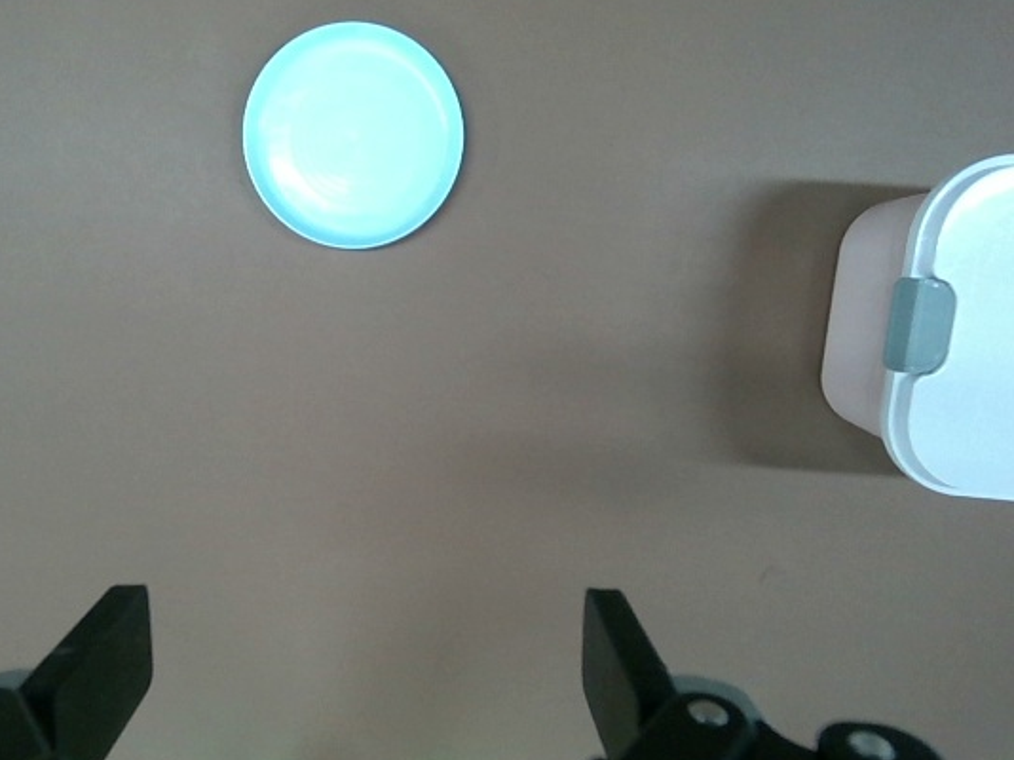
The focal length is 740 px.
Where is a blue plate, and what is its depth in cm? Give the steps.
Pixel: (354, 130)
Edges: (353, 23), (353, 247)
Span in pixels = 247 - 23 = 224 px
Real span ~ 18.4 cm
Depth = focal length * real span / span in pixels = 740 * 18.4 / 224 = 60.8 cm
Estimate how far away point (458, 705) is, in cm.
70.6
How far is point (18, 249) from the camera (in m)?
0.646
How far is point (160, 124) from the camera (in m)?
0.631
